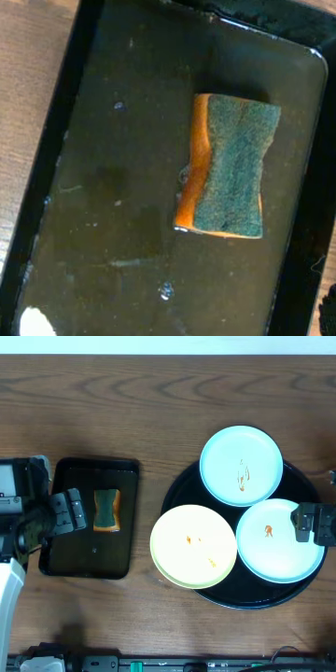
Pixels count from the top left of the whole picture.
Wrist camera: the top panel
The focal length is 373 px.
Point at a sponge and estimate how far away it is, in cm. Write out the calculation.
Location: (228, 166)
Edge pixels: (217, 236), (238, 97)
Size in pixels = sqrt((238 - 217)**2 + (236 - 97)**2) = 141 px
Actual size ~ 8.9 cm
Depth = focal length * actual size / size in pixels = 373 * 8.9 / 141 = 23.5 cm
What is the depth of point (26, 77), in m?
0.244
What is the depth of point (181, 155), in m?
0.257
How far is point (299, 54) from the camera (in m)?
0.272
